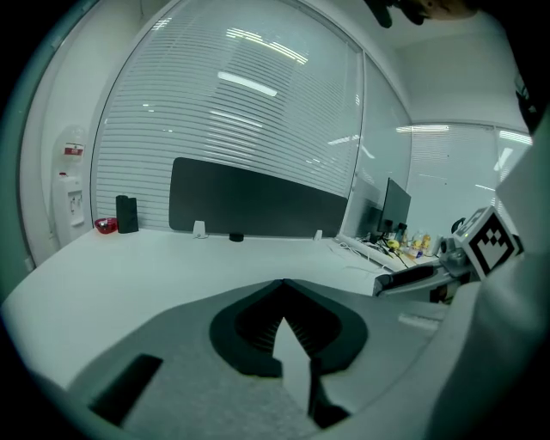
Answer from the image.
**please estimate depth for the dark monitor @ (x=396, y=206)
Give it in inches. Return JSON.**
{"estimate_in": 30}

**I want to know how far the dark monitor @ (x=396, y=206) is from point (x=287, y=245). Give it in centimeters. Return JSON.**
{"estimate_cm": 92}

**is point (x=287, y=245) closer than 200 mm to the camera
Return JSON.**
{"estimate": false}

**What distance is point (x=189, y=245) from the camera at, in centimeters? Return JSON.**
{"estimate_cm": 34}

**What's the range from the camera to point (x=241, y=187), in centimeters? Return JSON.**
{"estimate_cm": 42}

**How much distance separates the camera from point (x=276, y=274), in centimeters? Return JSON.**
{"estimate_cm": 32}

